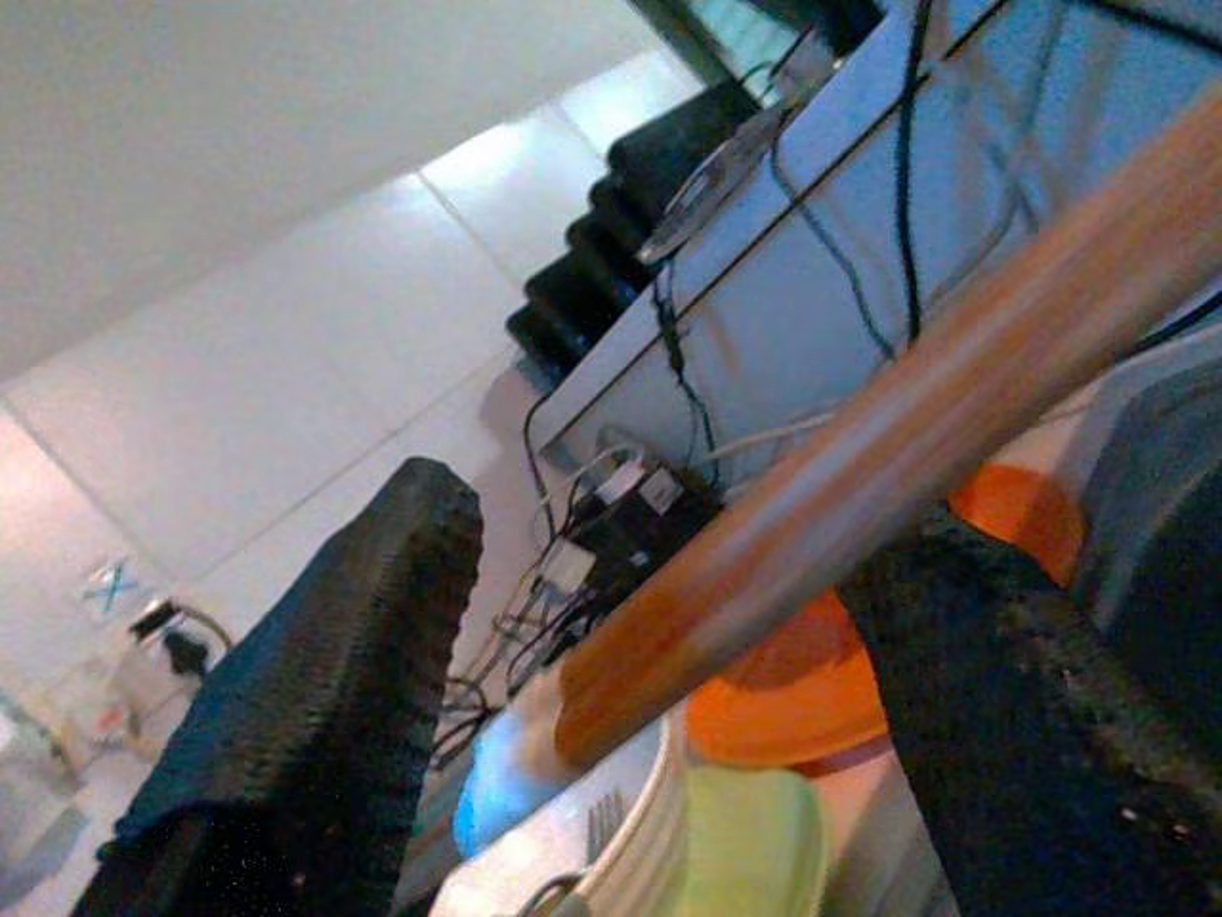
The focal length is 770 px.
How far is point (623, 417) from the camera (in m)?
0.814
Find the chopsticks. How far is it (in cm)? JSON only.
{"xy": [915, 438], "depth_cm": 6.5}
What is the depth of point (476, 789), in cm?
9.6
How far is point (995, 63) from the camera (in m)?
0.382
